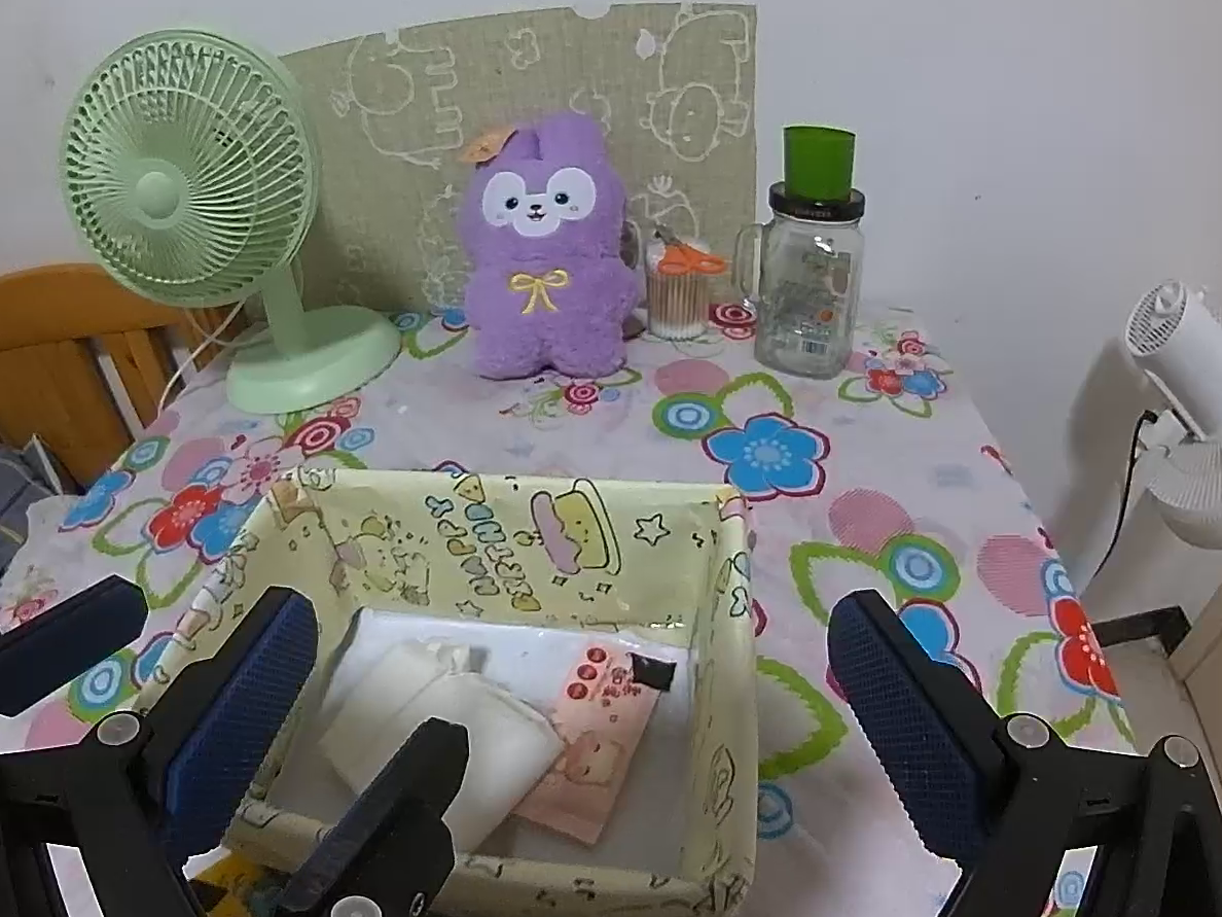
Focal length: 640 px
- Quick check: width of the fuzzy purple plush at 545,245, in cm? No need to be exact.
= 12
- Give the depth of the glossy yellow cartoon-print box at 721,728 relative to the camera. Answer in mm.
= 160
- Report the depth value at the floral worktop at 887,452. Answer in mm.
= 389
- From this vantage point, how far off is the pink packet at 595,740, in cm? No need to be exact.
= 23
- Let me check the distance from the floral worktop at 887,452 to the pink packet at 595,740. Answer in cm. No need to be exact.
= 28
